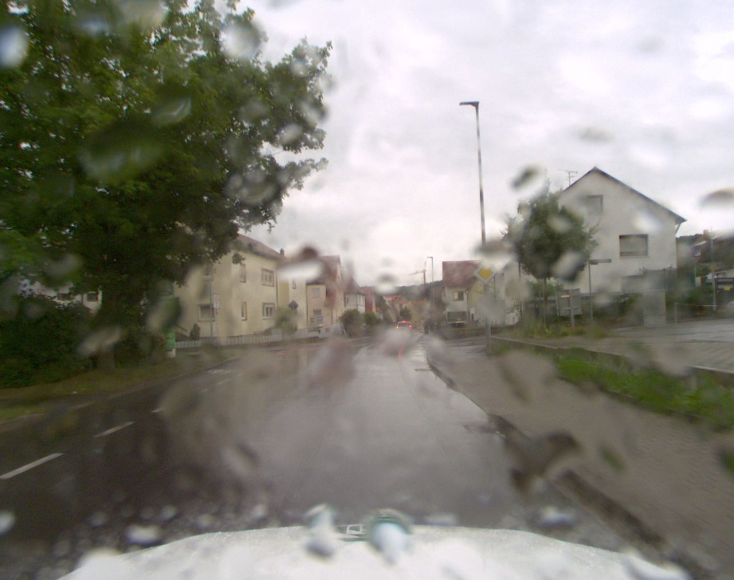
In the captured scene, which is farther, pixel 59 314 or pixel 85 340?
pixel 85 340

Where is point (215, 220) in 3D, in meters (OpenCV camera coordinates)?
(-3.85, -1.71, 13.98)

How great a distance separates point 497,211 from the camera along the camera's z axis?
17844 mm

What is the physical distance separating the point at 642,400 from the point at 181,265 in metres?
13.8

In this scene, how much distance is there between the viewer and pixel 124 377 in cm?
1327

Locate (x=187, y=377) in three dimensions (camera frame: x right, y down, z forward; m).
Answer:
(-4.81, 2.31, 14.59)

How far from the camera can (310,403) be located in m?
9.89

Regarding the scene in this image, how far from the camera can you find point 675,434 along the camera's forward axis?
20.5 ft

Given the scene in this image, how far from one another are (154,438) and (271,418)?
35.4ft

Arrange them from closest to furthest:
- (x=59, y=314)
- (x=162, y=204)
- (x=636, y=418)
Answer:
(x=636, y=418)
(x=59, y=314)
(x=162, y=204)

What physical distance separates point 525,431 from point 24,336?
11.2 metres

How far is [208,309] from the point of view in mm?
39203

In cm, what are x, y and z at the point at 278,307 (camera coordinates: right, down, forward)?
(-805, 158, 4941)

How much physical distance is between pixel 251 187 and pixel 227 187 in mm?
593

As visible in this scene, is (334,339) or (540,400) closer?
(540,400)

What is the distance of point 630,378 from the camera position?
8179 millimetres

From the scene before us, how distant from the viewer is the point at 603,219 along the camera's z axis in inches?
1475

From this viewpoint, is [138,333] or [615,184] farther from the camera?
[615,184]

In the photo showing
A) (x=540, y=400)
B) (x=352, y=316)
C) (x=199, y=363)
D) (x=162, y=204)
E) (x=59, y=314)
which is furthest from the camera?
(x=352, y=316)

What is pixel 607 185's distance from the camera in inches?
1477

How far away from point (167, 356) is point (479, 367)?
10178mm

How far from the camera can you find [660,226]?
3699 centimetres

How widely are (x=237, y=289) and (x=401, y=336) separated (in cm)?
3167
